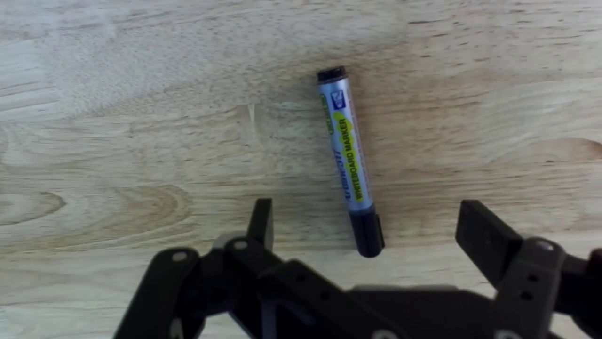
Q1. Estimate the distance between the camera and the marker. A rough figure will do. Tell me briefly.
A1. That's 0.19 metres.

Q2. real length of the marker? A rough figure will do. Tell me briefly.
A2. About 0.13 metres, I think.

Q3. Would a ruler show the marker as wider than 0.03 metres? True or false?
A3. false

